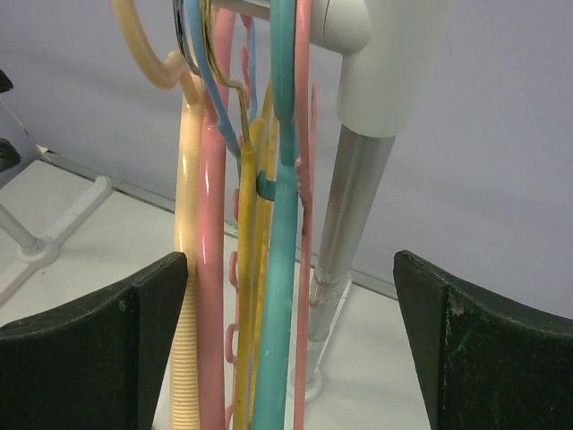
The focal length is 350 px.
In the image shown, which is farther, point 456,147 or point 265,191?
point 456,147

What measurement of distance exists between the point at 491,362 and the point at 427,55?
0.259ft

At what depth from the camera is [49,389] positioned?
0.066m

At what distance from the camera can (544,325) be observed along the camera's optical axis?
0.069 meters

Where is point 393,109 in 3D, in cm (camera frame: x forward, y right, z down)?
(10.8, 3.1, -3.4)

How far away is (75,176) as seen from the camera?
75.3 cm

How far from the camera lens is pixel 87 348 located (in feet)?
0.253

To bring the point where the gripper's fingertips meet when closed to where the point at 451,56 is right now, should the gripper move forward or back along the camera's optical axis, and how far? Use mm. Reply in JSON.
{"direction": "forward", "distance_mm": 175}

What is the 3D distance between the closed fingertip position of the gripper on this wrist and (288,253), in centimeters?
1.3

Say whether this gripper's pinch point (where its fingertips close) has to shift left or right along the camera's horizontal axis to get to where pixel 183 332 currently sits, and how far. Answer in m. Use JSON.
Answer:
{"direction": "left", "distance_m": 0.044}

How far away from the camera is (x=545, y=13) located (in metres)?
0.273

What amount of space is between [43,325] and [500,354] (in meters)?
0.096

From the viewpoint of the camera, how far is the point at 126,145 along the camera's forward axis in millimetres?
654

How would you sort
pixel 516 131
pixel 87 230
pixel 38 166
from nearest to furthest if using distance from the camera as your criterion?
pixel 516 131 < pixel 87 230 < pixel 38 166

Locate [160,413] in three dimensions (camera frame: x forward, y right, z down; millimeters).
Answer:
(501, -190, 279)

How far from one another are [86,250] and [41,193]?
0.625ft

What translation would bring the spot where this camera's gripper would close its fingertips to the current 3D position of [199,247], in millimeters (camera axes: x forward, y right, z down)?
(0, -39, -4)

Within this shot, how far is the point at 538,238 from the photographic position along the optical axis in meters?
0.427

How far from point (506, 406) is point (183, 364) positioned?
11.4 centimetres

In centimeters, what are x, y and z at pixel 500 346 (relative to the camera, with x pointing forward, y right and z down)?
(7.4, 4.4, 2.7)

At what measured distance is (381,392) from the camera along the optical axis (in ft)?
1.734

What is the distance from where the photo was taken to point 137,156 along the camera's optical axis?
666 millimetres

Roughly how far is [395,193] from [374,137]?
0.377 metres

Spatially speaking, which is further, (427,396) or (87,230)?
(87,230)

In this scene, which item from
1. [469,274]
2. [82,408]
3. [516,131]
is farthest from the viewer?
[469,274]

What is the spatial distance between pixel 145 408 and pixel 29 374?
5.6cm

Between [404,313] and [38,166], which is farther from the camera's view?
[38,166]
